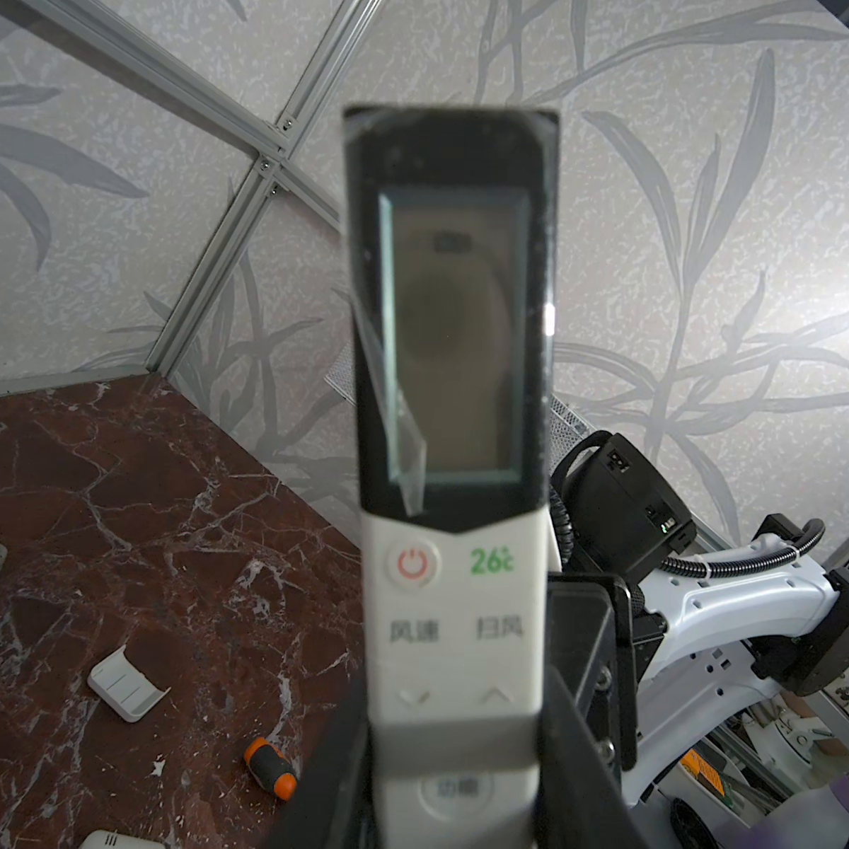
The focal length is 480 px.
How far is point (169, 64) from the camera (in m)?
0.468
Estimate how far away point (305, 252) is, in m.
0.755
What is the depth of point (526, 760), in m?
0.075
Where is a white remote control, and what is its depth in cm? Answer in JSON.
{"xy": [452, 175], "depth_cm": 5.9}
